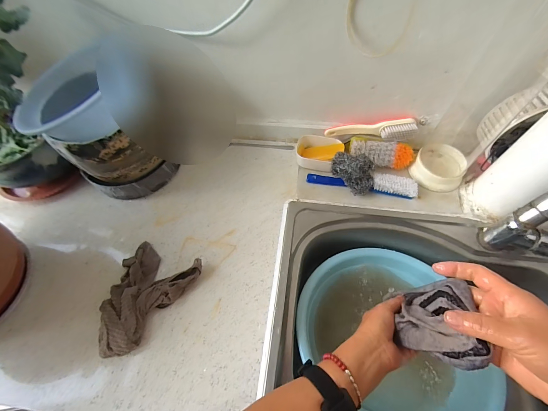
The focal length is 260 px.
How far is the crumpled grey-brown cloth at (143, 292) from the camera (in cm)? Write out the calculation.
Opposite edges: (197, 258), (110, 357)
Actual size across the line of sight ≈ 23.9 cm
Apparent size = √((197 - 110)² + (357 - 258)²) = 132 px
Distance = focal length · actual size / apparent size = 260 · 23.9 / 132 = 47.1 cm
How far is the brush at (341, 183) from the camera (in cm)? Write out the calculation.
Opposite edges: (308, 173), (416, 191)
Actual size across the line of sight ≈ 24.1 cm
Apparent size = √((416 - 308)² + (191 - 173)²) = 109 px
Distance = focal length · actual size / apparent size = 260 · 24.1 / 109 = 57.5 cm
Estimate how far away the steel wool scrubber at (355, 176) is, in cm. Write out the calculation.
Opposite edges: (354, 154), (354, 195)
Actual size across the line of sight ≈ 8.7 cm
Apparent size = 195 - 154 = 41 px
Distance = focal length · actual size / apparent size = 260 · 8.7 / 41 = 55.2 cm
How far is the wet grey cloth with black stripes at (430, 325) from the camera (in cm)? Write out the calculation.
Opposite edges: (445, 278), (470, 370)
Actual size across the line of sight ≈ 11.5 cm
Apparent size = √((470 - 445)² + (370 - 278)²) = 95 px
Distance = focal length · actual size / apparent size = 260 · 11.5 / 95 = 31.5 cm
